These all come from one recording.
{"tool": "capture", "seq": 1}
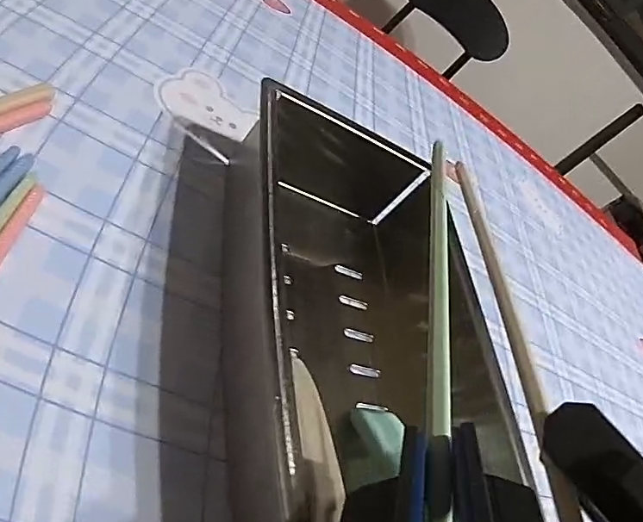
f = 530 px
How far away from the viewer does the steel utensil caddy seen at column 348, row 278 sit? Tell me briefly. Depth: 228 mm.
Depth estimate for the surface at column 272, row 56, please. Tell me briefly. Close to 309 mm.
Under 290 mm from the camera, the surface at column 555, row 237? no
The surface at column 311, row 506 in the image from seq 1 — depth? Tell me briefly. Around 106 mm.
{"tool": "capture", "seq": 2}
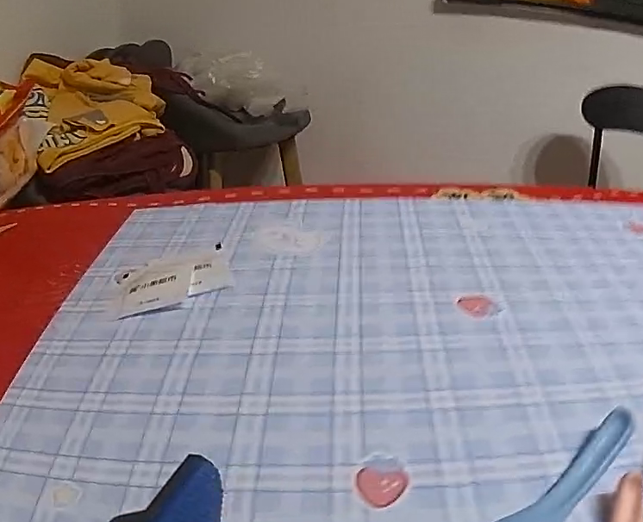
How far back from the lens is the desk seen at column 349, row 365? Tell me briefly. 305 mm.
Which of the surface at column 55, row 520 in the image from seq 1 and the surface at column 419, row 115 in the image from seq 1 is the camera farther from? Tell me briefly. the surface at column 419, row 115 in the image from seq 1
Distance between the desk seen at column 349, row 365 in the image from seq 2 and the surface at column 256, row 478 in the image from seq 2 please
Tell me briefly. It's about 94 mm.
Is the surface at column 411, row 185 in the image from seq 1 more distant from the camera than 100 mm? yes
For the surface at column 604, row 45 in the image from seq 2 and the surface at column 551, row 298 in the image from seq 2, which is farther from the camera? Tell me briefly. That would be the surface at column 604, row 45 in the image from seq 2.
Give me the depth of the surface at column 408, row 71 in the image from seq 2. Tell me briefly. Somewhere near 1164 mm.
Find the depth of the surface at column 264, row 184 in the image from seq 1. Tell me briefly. Maybe 164 mm.
